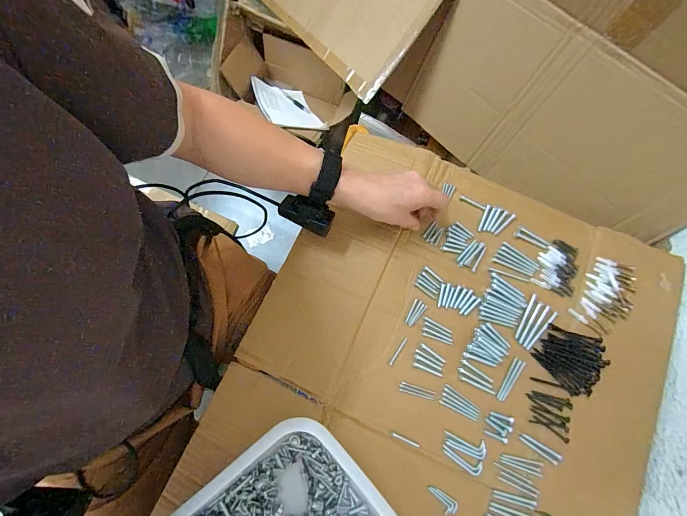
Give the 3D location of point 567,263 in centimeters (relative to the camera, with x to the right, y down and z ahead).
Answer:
(32.1, 0.8, 46.1)

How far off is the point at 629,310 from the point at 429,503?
373 millimetres

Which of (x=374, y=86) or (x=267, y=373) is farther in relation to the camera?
(x=374, y=86)

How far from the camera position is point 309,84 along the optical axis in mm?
850

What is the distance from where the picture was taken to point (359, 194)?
387mm

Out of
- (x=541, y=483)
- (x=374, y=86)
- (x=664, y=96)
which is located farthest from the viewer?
(x=374, y=86)

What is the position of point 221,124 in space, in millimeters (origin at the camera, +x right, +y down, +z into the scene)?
(-123, -134, 325)

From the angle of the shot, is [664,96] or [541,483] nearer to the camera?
[541,483]

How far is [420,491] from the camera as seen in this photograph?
1.284ft

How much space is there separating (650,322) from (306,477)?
515 millimetres

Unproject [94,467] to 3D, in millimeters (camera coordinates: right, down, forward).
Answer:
(-317, 266, 409)

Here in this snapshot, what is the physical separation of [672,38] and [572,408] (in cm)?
49.3

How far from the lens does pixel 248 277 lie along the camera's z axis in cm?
46.2

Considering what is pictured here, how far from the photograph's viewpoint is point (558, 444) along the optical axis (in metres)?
0.41

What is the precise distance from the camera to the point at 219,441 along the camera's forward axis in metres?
0.41

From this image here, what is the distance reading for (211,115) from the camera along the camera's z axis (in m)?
0.32

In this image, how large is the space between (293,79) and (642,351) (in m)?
0.91

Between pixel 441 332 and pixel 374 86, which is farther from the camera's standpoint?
pixel 374 86

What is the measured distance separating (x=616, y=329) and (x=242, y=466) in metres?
0.50

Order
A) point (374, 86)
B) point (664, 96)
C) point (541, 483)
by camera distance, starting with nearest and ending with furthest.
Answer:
point (541, 483) < point (664, 96) < point (374, 86)

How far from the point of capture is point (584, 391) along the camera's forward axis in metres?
0.42

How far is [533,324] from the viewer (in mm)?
441

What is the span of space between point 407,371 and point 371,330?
0.231 feet
